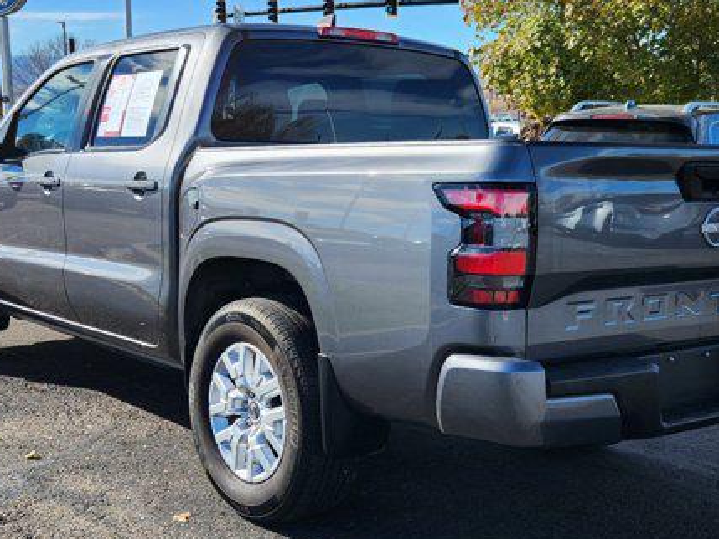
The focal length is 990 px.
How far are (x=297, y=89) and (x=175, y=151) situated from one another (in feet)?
2.19

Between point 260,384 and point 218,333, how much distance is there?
0.27 m

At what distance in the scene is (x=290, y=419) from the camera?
3.64 meters

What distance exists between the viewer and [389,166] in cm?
328

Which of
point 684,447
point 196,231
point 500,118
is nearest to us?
point 196,231

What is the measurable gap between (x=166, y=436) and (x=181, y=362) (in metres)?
0.75

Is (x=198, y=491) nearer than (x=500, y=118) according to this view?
Yes

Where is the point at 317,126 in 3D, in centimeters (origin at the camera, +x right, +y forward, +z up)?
(-19, 457, 67)

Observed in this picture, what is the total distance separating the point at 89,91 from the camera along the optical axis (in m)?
5.04

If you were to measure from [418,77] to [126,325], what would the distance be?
6.17ft

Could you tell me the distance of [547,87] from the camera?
1304 cm

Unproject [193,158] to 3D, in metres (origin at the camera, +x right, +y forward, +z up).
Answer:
(-0.71, 4.20, 0.48)

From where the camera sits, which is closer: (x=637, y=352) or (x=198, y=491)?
(x=637, y=352)

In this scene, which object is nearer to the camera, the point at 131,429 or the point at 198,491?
the point at 198,491

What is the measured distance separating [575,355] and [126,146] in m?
2.47

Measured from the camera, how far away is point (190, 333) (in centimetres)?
427

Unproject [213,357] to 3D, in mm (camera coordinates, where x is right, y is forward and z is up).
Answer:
(-597, 4054, -360)

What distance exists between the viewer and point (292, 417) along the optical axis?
363 centimetres

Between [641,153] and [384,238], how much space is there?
883 mm

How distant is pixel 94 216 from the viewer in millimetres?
4744

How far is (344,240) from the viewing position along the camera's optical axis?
3406 millimetres

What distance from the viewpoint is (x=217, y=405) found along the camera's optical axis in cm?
405

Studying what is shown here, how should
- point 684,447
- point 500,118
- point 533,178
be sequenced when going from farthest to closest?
point 500,118, point 684,447, point 533,178
